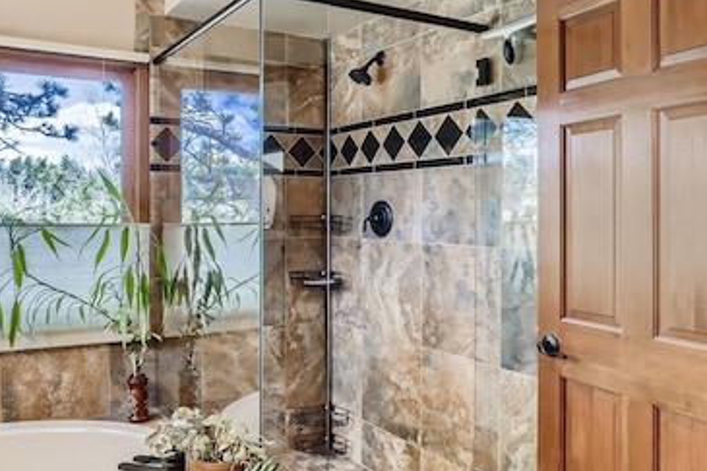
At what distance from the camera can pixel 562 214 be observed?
195 centimetres

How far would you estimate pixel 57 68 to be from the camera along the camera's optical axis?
9.08 ft

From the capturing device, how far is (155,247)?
9.93 feet

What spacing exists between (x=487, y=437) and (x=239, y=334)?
1.05 metres

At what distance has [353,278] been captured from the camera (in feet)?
10.3

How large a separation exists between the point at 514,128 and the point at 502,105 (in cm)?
12

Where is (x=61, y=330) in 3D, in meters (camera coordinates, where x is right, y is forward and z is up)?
(-1.40, 2.82, -0.45)

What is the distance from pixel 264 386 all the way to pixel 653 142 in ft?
5.13

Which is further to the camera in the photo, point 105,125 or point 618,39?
point 105,125

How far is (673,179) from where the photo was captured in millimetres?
1635

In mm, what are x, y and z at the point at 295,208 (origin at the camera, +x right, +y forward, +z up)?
(-248, 2524, 116)

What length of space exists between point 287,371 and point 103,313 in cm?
98

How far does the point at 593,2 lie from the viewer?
1.84 m

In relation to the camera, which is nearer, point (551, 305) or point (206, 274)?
point (551, 305)

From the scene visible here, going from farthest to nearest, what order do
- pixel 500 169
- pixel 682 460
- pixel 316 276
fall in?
pixel 316 276, pixel 500 169, pixel 682 460

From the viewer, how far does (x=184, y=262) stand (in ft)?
9.30

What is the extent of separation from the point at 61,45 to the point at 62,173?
60 centimetres

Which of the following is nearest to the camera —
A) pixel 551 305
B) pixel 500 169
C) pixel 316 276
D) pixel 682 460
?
pixel 682 460

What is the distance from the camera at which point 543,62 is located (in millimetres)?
1995

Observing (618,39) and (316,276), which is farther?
(316,276)

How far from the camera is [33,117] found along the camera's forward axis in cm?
271

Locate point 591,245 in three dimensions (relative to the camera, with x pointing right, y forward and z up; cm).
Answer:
(70, 186, -3)

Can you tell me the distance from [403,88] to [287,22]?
2.24ft
